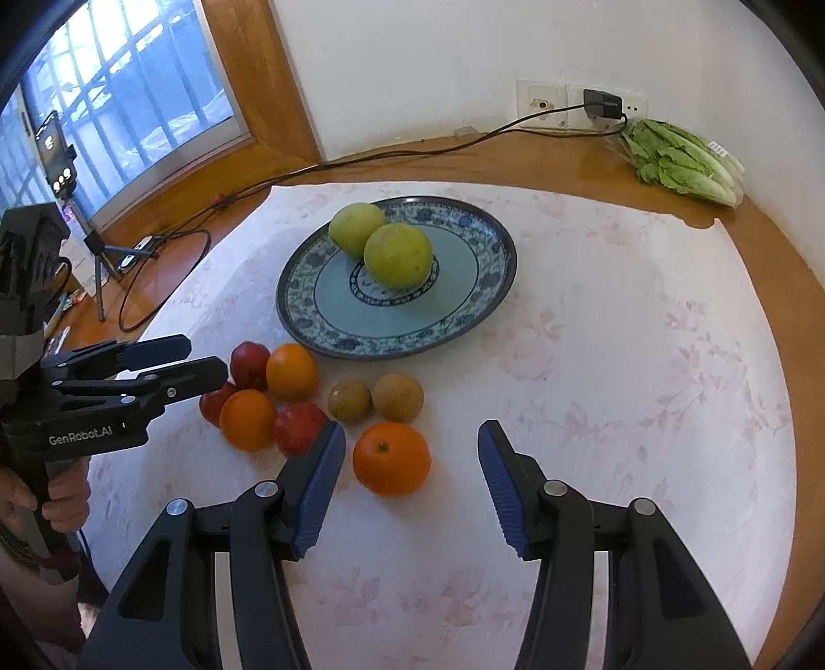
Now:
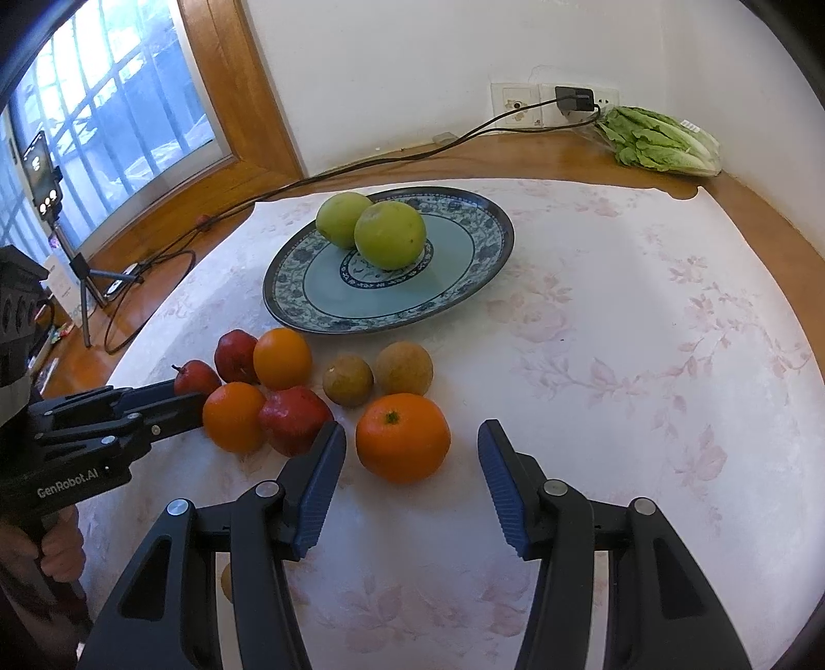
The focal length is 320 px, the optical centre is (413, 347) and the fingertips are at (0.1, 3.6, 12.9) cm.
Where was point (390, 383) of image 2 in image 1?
[385, 412]
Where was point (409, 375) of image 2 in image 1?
[402, 408]
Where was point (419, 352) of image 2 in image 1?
[413, 387]
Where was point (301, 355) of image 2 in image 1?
[309, 372]
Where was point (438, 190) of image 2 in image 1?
[451, 203]
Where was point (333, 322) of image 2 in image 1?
[340, 338]
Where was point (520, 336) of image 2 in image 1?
[508, 372]
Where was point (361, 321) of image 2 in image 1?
[365, 341]
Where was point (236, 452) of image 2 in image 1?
[247, 451]
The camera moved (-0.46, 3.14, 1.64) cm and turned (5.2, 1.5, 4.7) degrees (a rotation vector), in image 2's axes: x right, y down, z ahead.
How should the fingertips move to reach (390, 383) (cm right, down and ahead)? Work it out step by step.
Match in image 1: (385, 412)
Lens distortion: small
With the camera's turn undone = (385, 412) rotated by (-5.2, -1.5, -4.7) degrees = (383, 446)
Parallax in y = 446 − 383 = 63 px
Pixels from centre = 446 − 347 = 99 px
Depth = (focal length × move down − pixels from centre × move ahead) ÷ parallax = (320 × 3.14 − 99 × 1.64) ÷ 63 = (1004.8 − 162.36) ÷ 63 = 842.44 ÷ 63 = 13.4 cm
Right of the camera = (x − centre x) × depth ÷ focal length = (390 − 413) × 13.4 ÷ 320 = -1.0 cm
Down from the camera = (y − centre y) × depth ÷ focal length = (383 − 347) × 13.4 ÷ 320 = 1.5 cm
From the fingertips = (right, down, depth) − fingertips = (-1.0, 1.5, 13.4) − (0.1, 3.6, 12.9) = (-1.1, -2.1, 0.5) cm
Would the fingertips close on that exact spot? no
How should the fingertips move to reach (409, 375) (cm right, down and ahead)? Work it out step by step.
Match in image 1: (402, 408)
Lens distortion: small
With the camera's turn undone = (402, 408) rotated by (-5.2, -1.5, -4.7) degrees = (400, 440)
Parallax in y = 440 − 375 = 65 px
Pixels from centre = 440 − 347 = 93 px
Depth = (focal length × move down − pixels from centre × move ahead) ÷ parallax = (320 × 3.14 − 93 × 1.64) ÷ 65 = (1004.8 − 152.52) ÷ 65 = 852.28 ÷ 65 = 13.1 cm
Right of the camera = (x − centre x) × depth ÷ focal length = (409 − 413) × 13.1 ÷ 320 = -0.2 cm
Down from the camera = (y − centre y) × depth ÷ focal length = (375 − 347) × 13.1 ÷ 320 = 1.1 cm
From the fingertips = (right, down, depth) − fingertips = (-0.2, 1.1, 13.1) − (0.1, 3.6, 12.9) = (-0.3, -2.5, 0.2) cm
Would the fingertips close on that exact spot? no
